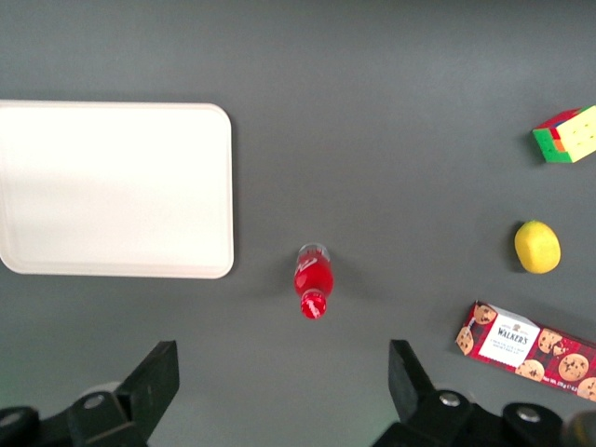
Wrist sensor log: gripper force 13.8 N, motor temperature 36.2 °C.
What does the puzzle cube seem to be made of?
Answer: Plastic
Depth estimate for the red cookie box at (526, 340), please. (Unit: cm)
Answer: 56.0
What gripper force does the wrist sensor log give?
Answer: 13.8 N
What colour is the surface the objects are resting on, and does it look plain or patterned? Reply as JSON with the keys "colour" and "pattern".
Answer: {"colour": "grey", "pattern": "plain"}
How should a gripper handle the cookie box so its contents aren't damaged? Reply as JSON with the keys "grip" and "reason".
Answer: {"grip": "gentle, across the narrow sides", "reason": "squeezing hard could crush the box and break the cookies"}
